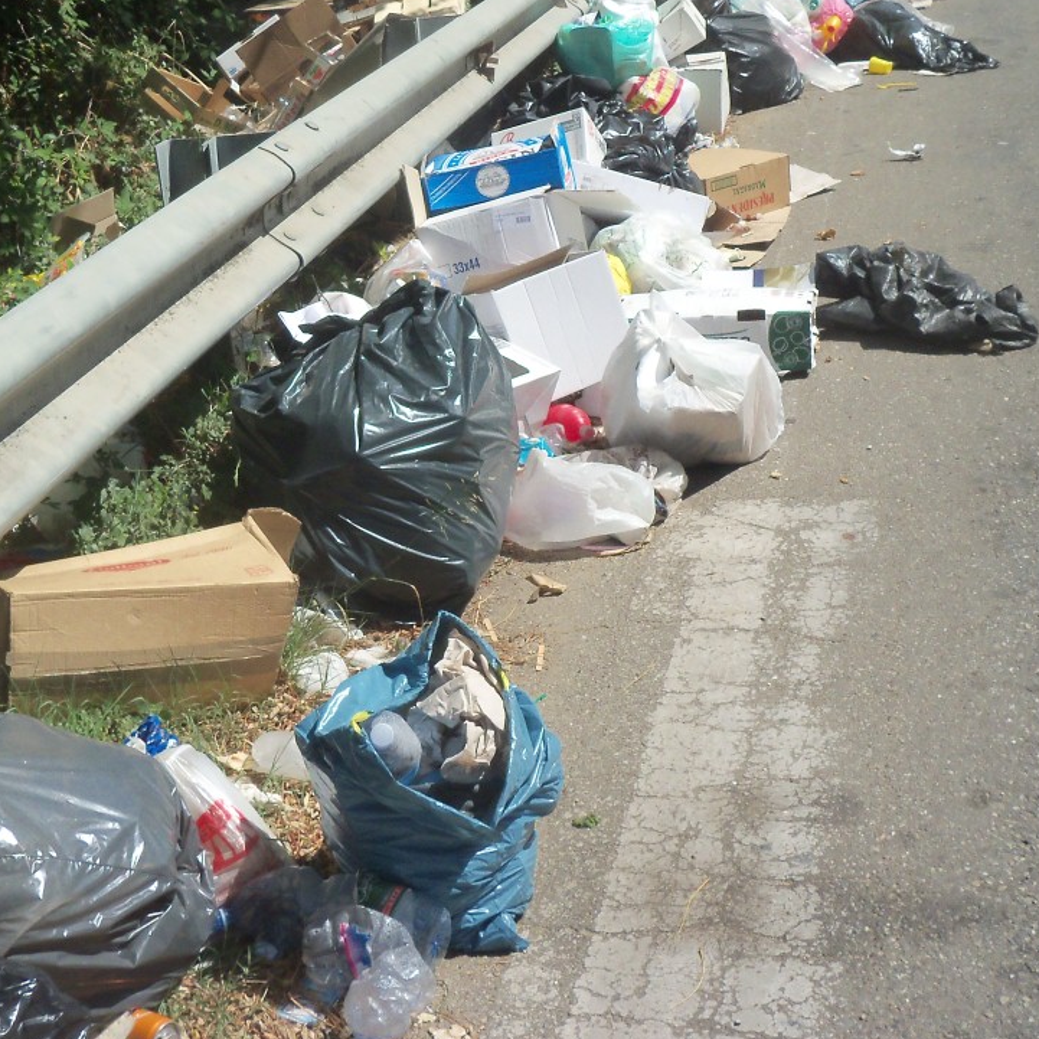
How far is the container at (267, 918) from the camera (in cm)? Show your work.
Opposite edges: (300, 865), (256, 954)
Actual size ≈ 13.5 cm
Size in pixels = √((300 - 256)² + (954 - 865)²) = 99 px
Focal length ≈ 1810 px
Depth = focal length × actual size / size in pixels = 1810 × 13.5 / 99 = 246.8 cm
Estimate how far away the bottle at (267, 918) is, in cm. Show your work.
Opposite edges: (301, 865), (258, 955)
Actual size ≈ 13.6 cm
Size in pixels = √((301 - 258)² + (955 - 865)²) = 100 px
Depth = focal length × actual size / size in pixels = 1810 × 13.6 / 100 = 246.2 cm
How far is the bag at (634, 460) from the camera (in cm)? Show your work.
Opposite edges: (582, 450), (680, 499)
Actual size ≈ 23.7 cm
Size in pixels = √((680 - 582)² + (499 - 450)²) = 110 px
Depth = focal length × actual size / size in pixels = 1810 × 23.7 / 110 = 390.0 cm
